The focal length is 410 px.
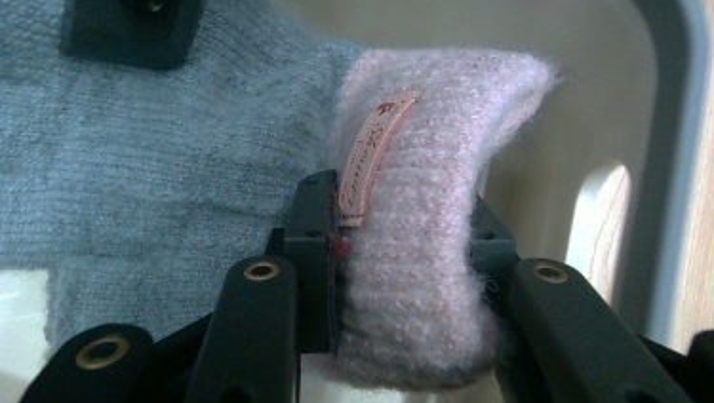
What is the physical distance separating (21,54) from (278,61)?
0.071 m

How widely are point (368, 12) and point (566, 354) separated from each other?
0.562 feet

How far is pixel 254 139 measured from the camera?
0.392 ft

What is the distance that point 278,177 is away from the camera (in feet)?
0.404

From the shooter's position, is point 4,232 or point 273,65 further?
point 273,65

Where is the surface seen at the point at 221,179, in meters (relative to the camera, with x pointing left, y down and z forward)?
(0.039, -0.006, 0.118)

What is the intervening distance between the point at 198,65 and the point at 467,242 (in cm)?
9.9

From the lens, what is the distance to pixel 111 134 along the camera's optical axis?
10.9cm

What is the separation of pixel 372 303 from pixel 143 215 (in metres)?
0.071

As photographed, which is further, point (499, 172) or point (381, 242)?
point (499, 172)

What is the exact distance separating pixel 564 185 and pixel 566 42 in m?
0.067

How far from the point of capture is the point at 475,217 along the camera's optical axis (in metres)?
0.086

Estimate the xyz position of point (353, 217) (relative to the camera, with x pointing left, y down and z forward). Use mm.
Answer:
(1, 3, 90)

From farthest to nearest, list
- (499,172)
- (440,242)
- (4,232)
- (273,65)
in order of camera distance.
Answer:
(499,172) > (273,65) > (4,232) > (440,242)

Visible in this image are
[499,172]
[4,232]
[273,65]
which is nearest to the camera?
[4,232]

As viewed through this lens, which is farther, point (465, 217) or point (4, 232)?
point (4, 232)

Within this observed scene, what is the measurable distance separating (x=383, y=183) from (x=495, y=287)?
31 millimetres

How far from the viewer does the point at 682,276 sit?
0.569 ft

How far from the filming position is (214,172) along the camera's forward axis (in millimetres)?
117

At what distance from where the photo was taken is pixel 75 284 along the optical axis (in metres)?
0.107

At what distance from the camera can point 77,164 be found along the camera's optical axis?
0.106 m

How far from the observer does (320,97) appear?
125 millimetres

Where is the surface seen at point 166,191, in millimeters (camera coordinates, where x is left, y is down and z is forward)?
(54, -3, 115)
